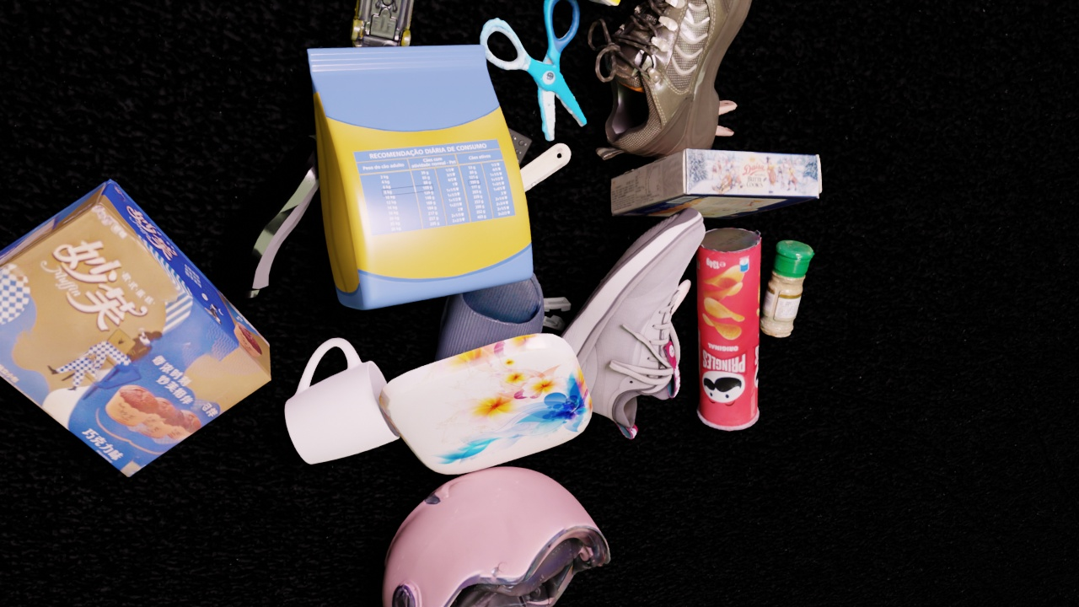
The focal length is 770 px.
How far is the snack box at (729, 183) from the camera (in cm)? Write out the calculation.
Edge pixels: (611, 183), (822, 183)
Physical span parallel to the image plane: about 20.2 cm
Span in pixels = 822 - 611 = 211 px
Depth = focal length * physical span / span in pixels = 770 * 20.2 / 211 = 73.7 cm
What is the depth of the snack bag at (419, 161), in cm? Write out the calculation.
Edge pixels: (419, 46), (419, 300)
Physical span parallel to the image plane: about 21.3 cm
Span in pixels = 300 - 46 = 254 px
Depth = focal length * physical span / span in pixels = 770 * 21.3 / 254 = 64.6 cm
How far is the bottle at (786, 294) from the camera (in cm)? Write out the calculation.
Edge pixels: (797, 241), (774, 337)
Physical span parallel to the image plane: about 11.4 cm
Span in pixels = sqrt((797 - 774)^2 + (337 - 241)^2) = 99 px
Depth = focal length * physical span / span in pixels = 770 * 11.4 / 99 = 88.7 cm
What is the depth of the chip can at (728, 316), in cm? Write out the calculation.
Edge pixels: (728, 227), (728, 430)
Physical span parallel to the image plane: about 23.0 cm
Span in pixels = 430 - 227 = 203 px
Depth = focal length * physical span / span in pixels = 770 * 23.0 / 203 = 87.2 cm
